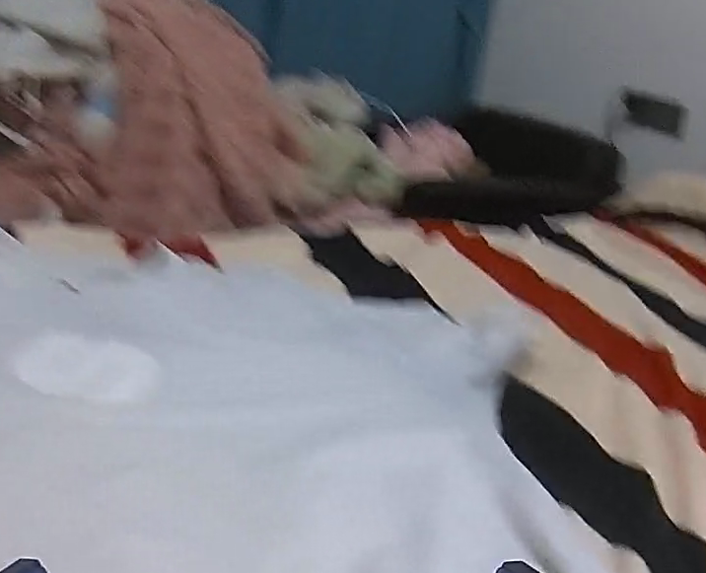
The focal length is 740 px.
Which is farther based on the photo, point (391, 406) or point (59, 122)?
point (59, 122)

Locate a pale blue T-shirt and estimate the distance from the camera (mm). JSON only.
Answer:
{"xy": [91, 476], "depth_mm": 409}

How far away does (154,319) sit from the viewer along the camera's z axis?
62.3 centimetres

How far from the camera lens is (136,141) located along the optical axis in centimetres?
124.0

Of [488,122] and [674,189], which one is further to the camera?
[488,122]

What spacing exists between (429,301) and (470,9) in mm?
1752

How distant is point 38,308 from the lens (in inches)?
22.76

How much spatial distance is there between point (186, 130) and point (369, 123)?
816 millimetres

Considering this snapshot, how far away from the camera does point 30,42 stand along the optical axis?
121.3 cm

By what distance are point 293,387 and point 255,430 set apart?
7.7cm

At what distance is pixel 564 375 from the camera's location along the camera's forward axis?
0.716 m

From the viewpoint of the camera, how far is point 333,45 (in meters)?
2.067

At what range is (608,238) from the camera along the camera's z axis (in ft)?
3.883

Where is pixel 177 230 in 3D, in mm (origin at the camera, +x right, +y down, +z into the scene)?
(-298, -100, 1239)

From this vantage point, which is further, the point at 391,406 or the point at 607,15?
the point at 607,15

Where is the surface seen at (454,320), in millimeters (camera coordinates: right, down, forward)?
(109, 35, 790)

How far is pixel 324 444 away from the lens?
1.627ft

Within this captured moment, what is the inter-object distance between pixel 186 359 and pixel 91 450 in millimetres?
145
